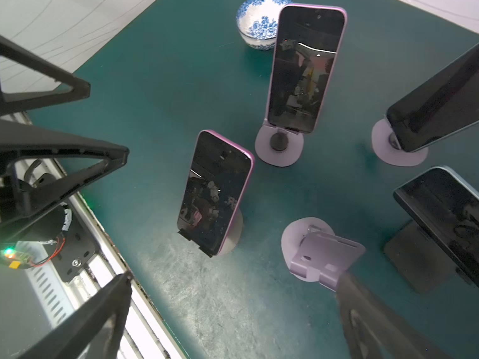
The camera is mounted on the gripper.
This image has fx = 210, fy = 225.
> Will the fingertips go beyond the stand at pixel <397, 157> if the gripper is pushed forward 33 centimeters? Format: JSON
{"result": true}
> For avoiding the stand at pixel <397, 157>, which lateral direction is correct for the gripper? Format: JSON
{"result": "left"}
